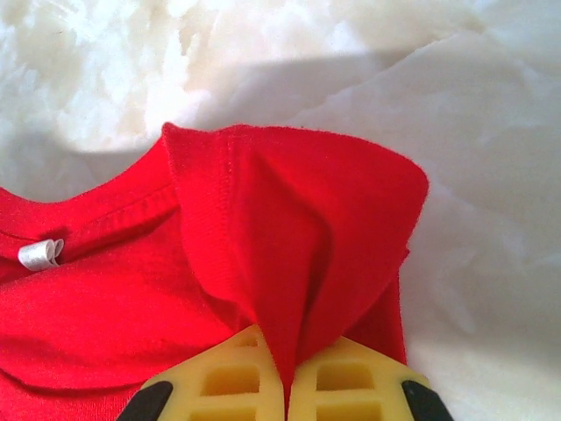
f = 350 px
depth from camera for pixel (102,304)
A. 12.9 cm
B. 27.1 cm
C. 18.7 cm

A

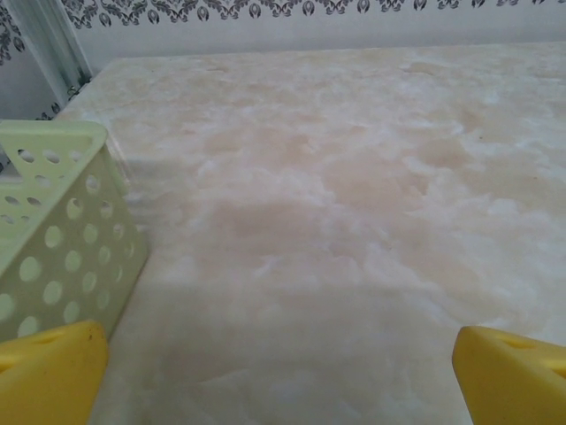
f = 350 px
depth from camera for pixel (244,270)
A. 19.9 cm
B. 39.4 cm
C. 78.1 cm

A

